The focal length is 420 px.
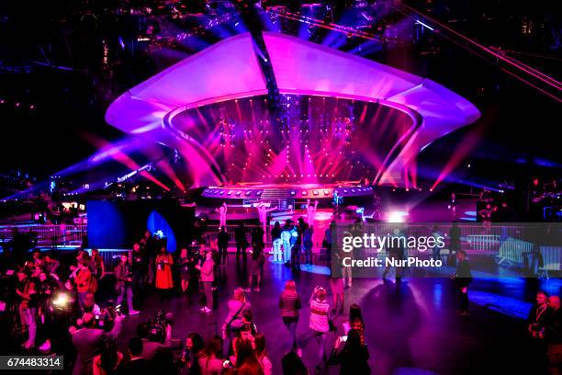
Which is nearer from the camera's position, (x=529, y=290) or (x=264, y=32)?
(x=529, y=290)

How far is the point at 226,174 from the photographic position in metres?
35.4

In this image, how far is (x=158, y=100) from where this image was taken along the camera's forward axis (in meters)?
22.7

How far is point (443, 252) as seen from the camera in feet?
44.4

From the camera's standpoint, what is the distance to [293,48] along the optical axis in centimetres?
1694

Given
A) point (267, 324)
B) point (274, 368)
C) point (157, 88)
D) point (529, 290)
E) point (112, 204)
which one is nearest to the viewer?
point (274, 368)

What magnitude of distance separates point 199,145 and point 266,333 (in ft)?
82.1

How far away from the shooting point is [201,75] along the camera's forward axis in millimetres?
19938

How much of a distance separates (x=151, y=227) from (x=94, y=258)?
3.11 m

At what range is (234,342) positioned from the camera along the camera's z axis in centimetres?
505

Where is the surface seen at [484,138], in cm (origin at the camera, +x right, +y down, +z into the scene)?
(1075, -260, 2241)

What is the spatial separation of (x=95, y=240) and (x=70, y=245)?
348 centimetres

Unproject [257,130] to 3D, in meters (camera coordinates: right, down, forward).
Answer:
(-1.83, -4.42, 33.19)

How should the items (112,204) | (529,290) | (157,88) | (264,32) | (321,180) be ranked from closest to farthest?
(529,290)
(112,204)
(264,32)
(157,88)
(321,180)

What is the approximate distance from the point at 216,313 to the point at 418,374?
4.32 meters

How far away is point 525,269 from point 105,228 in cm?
1222

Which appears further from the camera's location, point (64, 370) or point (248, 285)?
point (248, 285)

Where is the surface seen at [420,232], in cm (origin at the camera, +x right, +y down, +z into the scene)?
(443, 142, 1351)

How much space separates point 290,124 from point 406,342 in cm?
2484

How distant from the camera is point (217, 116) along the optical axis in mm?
29578

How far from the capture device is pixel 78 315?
7.68 m

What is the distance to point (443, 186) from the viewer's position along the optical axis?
29.9m
